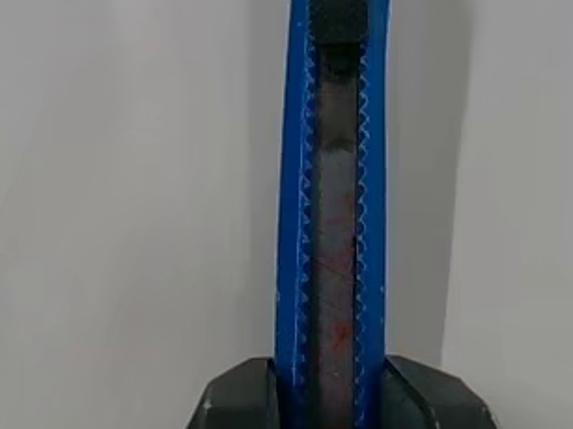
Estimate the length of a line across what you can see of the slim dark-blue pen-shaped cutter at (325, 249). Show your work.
True span ≈ 1.4 cm
Opposite edges: (279, 249), (386, 251)
Apparent span = √((386 - 279)² + (251 - 249)²) = 107 px
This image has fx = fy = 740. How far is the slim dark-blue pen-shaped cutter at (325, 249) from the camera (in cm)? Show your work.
Distance from the camera = focal length × true span / apparent span = 740 × 1.4 / 107 = 9.7 cm
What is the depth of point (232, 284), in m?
0.10
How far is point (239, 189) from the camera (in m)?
0.11
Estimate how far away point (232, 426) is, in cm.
7.4
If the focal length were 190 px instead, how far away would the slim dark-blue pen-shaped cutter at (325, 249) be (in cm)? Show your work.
Distance from the camera = focal length × true span / apparent span = 190 × 1.4 / 107 = 2.5 cm
